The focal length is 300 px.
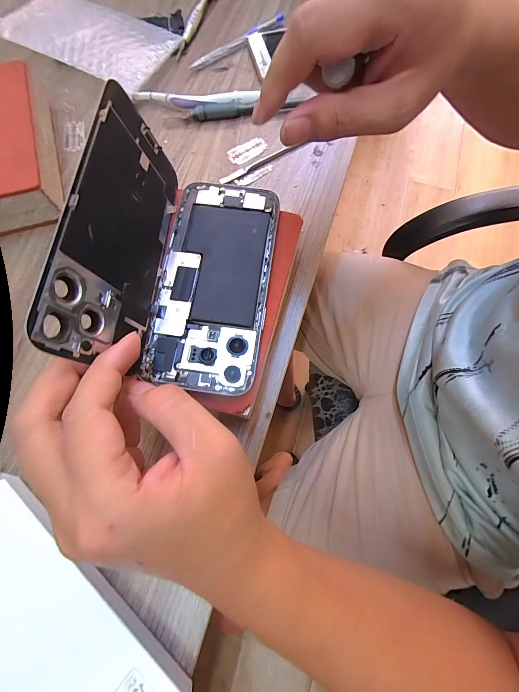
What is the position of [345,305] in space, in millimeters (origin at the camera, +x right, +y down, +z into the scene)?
(127, -59, 438)

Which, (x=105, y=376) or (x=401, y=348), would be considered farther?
(x=401, y=348)

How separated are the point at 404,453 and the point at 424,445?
35mm

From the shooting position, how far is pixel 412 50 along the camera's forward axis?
0.150 metres

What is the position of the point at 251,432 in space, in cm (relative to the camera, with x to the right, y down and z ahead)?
(-0.6, 6.6, 22.6)

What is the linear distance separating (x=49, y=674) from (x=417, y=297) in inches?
19.31

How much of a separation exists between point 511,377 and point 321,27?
0.252 m

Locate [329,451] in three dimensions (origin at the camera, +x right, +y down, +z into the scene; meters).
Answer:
(0.098, 0.146, 0.414)

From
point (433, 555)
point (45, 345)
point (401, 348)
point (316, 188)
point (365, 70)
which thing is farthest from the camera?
point (401, 348)

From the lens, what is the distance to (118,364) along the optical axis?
0.505 feet

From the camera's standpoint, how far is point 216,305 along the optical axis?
207 mm

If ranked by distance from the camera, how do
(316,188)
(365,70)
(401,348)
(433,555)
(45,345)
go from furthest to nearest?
(401,348) > (433,555) > (316,188) > (365,70) > (45,345)

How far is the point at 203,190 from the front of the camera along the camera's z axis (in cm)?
23.4

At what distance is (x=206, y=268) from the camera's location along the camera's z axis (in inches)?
8.46

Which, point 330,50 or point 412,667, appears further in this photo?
point 412,667

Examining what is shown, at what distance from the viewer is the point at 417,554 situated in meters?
0.324

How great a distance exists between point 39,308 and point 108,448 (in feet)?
0.222

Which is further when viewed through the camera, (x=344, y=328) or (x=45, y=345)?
(x=344, y=328)

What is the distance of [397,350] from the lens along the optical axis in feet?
1.336

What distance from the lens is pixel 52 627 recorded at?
0.593 ft

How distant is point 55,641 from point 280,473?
582 millimetres

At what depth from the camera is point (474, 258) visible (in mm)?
691

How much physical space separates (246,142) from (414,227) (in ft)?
0.968
